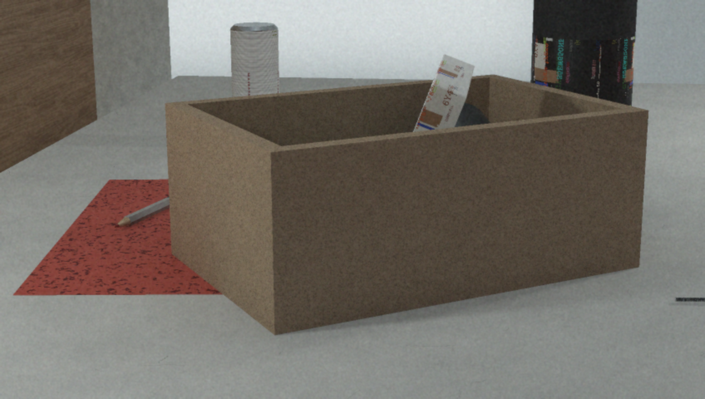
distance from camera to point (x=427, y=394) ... 669 mm.
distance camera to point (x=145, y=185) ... 1145 mm.
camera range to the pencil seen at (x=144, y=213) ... 1022 mm.
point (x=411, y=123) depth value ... 990 mm.
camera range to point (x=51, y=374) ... 699 mm.
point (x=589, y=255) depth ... 866 mm.
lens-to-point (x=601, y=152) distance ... 849 mm.
